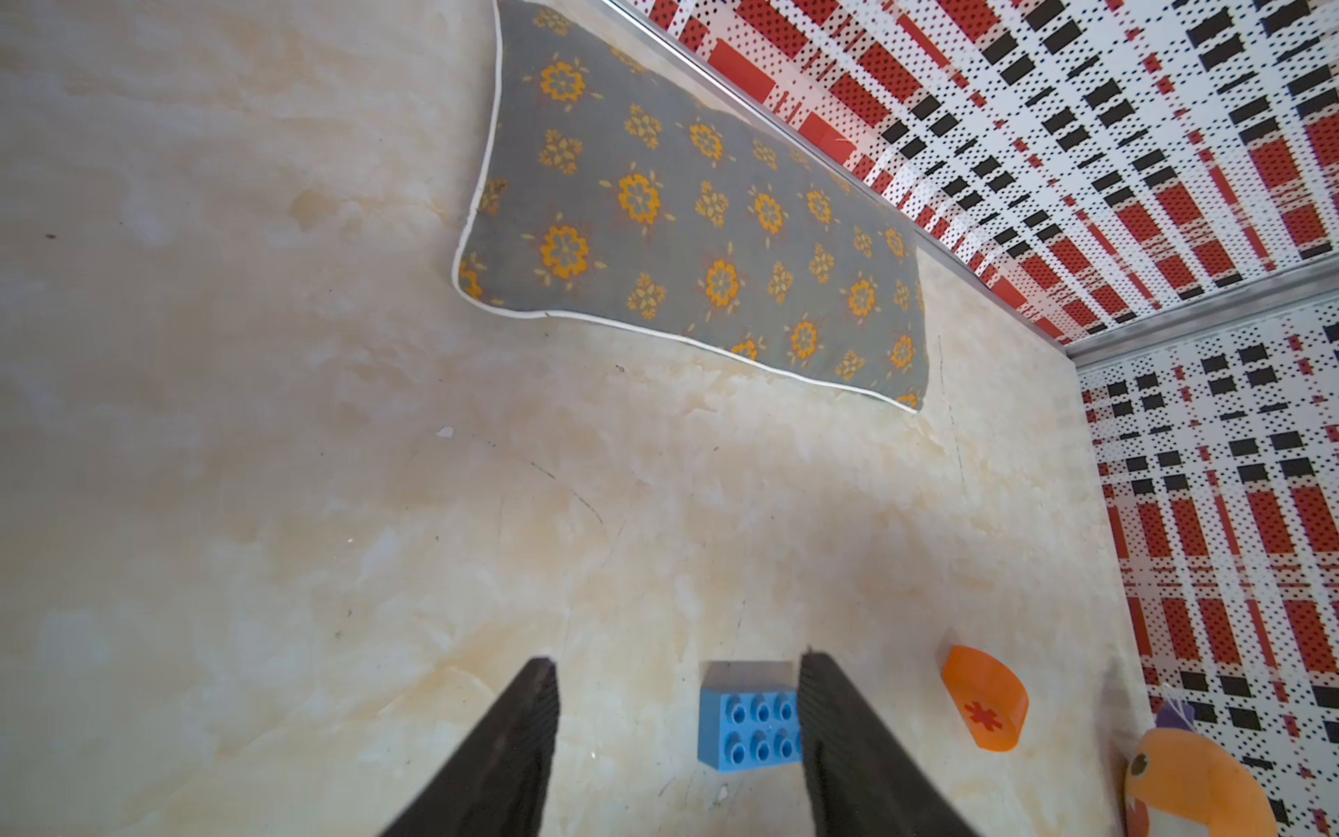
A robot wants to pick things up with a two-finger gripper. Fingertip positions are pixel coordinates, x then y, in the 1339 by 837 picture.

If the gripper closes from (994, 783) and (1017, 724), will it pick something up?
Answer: No

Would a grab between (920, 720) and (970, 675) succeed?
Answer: No

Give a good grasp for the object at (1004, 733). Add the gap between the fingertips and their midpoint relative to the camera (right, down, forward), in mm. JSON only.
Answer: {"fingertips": [[971, 743], [978, 643]], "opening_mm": 70, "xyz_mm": [231, 201, 365]}

